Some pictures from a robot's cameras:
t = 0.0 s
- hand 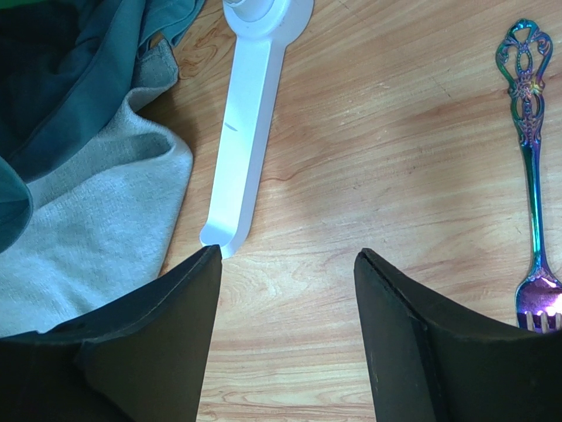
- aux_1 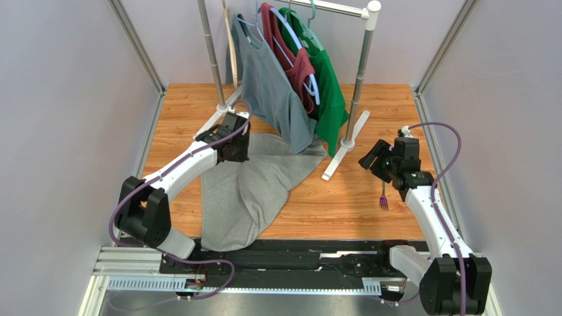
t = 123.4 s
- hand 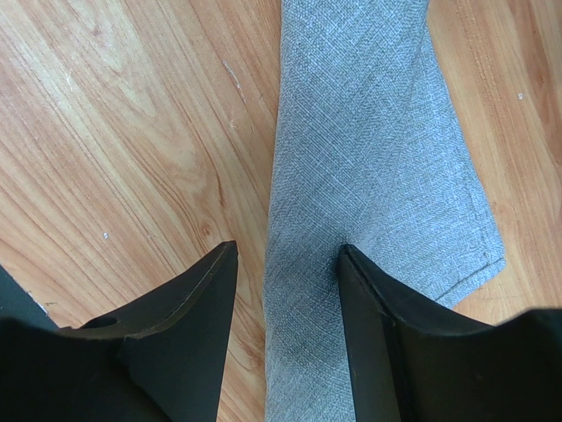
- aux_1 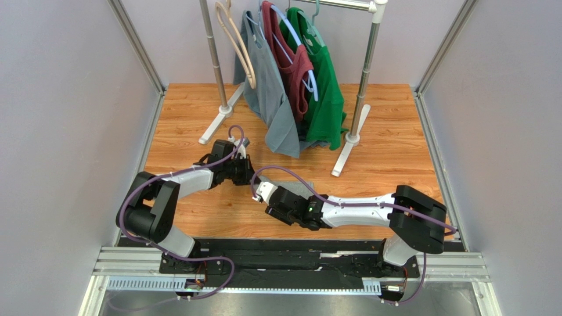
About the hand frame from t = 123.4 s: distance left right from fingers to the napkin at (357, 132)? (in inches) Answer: The left/right displacement of the napkin at (357, 132) relative to the tool tip is 1.1 in to the right.
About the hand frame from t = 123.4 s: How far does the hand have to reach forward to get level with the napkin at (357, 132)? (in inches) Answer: The forward distance from the fingertips along the approach axis to the napkin at (357, 132) is 1.4 in.
